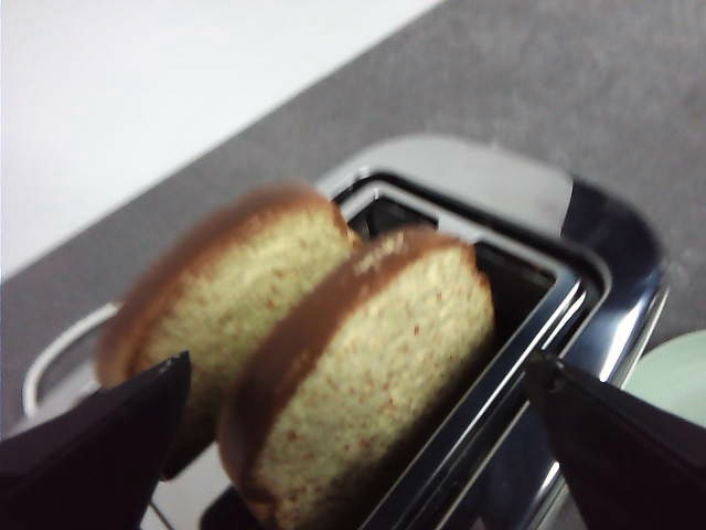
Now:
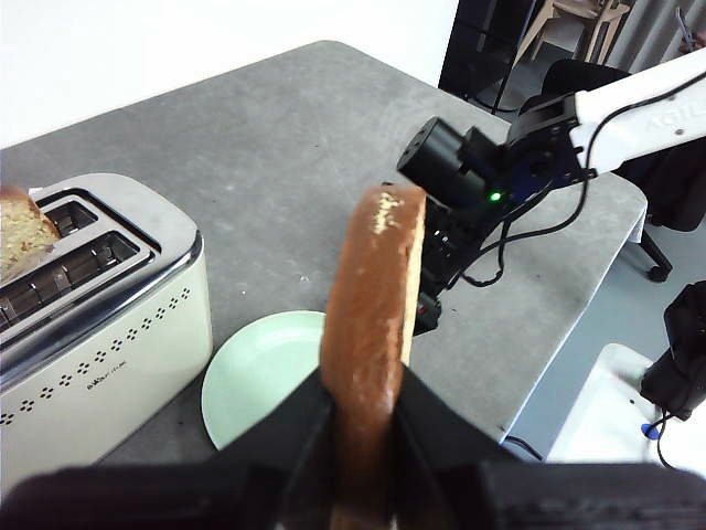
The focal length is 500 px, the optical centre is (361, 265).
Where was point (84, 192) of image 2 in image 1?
[391, 179]
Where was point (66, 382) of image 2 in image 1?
out of view
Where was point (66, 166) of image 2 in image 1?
[291, 157]
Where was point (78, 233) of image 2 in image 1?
hidden
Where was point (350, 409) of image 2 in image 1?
moved
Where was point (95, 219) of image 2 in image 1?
[434, 224]
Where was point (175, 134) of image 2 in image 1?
[405, 91]
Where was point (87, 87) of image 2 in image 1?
[296, 55]
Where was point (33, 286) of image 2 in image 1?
hidden
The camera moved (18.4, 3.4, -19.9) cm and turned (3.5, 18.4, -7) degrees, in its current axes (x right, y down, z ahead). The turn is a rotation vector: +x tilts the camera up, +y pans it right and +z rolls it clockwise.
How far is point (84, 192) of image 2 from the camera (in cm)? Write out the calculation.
Match in image 1: (391, 179)
Lens distortion: small
Corrected for the turn = (391, 179) rotated by (-3.5, -18.4, 7) degrees = (237, 203)
Disparity in x = 237 − 84 = 153 px
Pixels from centre = 237 − 361 = -124 px
Depth = (focal length × move right − pixels from centre × move ahead) ÷ disparity = (500 × 18.4 − (-124) × (-19.9)) ÷ 153 = (9200 − 2467.6) ÷ 153 = 6732.4 ÷ 153 = 44.0 cm
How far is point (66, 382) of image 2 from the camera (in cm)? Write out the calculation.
Match in image 1: out of view, so can't triangulate
Depth ≈ 35.6 cm
